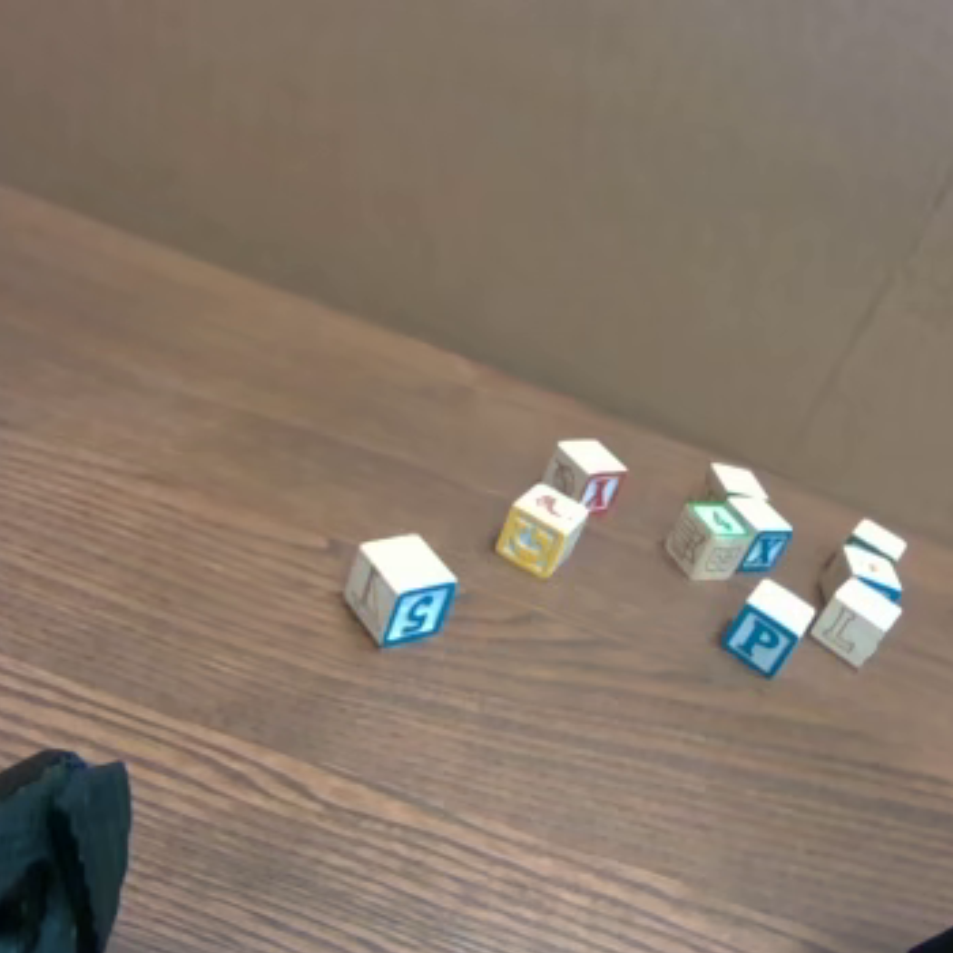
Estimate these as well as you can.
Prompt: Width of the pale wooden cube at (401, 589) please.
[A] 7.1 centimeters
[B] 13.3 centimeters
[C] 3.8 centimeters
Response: C

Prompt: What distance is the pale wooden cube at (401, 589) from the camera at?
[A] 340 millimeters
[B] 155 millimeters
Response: A

